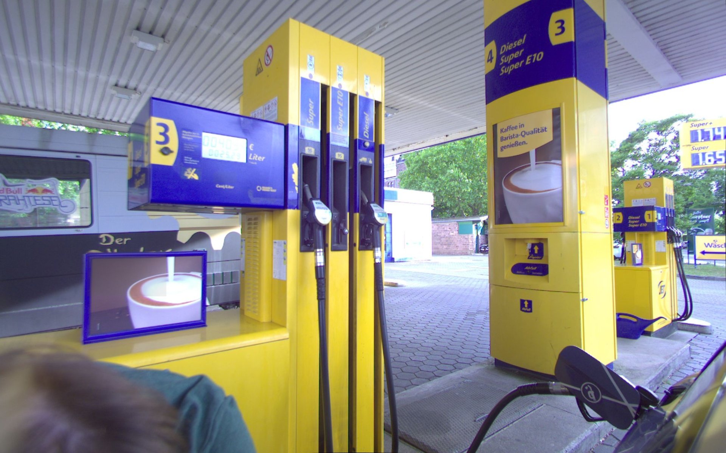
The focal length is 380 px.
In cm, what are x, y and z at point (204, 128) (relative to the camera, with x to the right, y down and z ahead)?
(-50, -30, 123)

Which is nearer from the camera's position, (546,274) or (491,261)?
(491,261)

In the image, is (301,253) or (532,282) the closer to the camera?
(532,282)

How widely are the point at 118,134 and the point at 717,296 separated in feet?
46.7

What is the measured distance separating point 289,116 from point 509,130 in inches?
111

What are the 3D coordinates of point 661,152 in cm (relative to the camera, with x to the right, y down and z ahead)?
(1829, -404, 2262)

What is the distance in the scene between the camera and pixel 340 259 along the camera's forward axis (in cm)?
1053

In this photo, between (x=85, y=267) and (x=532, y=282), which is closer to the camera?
(x=85, y=267)

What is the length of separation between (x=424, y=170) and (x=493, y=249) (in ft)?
120

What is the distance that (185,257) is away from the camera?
16.3 ft

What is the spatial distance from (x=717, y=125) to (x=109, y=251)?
22438mm

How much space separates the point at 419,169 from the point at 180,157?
39.1 m

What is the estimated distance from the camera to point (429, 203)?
84.3 feet

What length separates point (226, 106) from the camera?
1.28 metres

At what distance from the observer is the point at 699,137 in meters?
16.4

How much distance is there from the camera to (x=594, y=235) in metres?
3.41

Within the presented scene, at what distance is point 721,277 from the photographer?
14882 mm

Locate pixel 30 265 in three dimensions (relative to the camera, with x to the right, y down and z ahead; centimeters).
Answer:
(-348, 44, 399)

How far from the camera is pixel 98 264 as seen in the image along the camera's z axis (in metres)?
4.41

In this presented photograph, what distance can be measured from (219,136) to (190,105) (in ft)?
0.72

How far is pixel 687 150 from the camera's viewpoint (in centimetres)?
1664

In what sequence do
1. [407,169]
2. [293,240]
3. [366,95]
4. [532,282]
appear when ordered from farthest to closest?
[407,169]
[293,240]
[532,282]
[366,95]

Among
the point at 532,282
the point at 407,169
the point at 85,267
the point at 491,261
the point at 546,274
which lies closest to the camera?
the point at 491,261
